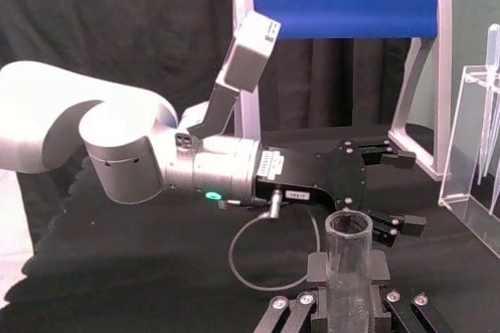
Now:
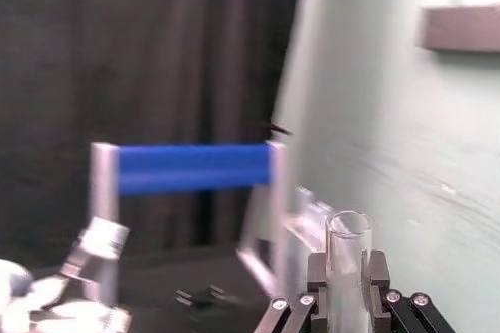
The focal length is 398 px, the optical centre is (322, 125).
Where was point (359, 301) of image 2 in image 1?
moved
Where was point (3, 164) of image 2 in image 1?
[85, 59]
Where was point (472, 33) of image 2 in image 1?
out of view
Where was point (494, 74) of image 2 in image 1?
out of view
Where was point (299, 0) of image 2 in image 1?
out of view
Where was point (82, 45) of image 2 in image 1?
out of view
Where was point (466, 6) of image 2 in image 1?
out of view
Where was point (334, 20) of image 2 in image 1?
out of view
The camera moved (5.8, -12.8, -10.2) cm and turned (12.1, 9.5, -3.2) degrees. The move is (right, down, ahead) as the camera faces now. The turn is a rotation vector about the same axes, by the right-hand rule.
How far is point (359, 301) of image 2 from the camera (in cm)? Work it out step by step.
Match in image 1: it moved, so can't triangulate
Estimated depth ≈ 14.9 cm
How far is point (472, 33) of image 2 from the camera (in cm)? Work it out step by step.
Match in image 1: out of view, so can't triangulate
Estimated depth ≈ 88.1 cm
